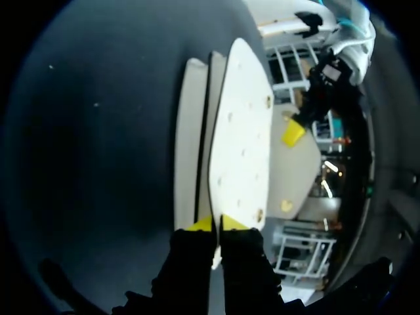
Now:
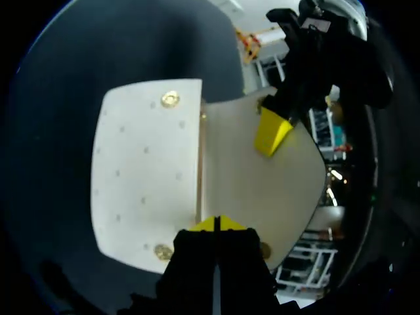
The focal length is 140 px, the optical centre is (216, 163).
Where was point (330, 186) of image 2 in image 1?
[325, 178]
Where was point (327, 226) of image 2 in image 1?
[323, 216]
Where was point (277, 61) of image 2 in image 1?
[278, 53]
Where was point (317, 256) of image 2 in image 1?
[316, 245]
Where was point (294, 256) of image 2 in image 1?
[293, 245]
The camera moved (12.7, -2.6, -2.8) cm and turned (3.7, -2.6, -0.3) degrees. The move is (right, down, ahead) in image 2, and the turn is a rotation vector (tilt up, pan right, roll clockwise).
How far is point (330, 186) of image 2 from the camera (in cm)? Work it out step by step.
Match in image 1: (325, 178)
Lens distortion: too large to triangulate
Depth by eye ≈ 321.7 cm
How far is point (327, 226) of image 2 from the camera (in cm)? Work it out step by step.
Match in image 1: (323, 216)
Lens distortion: too large to triangulate
Depth by eye ≈ 301.5 cm
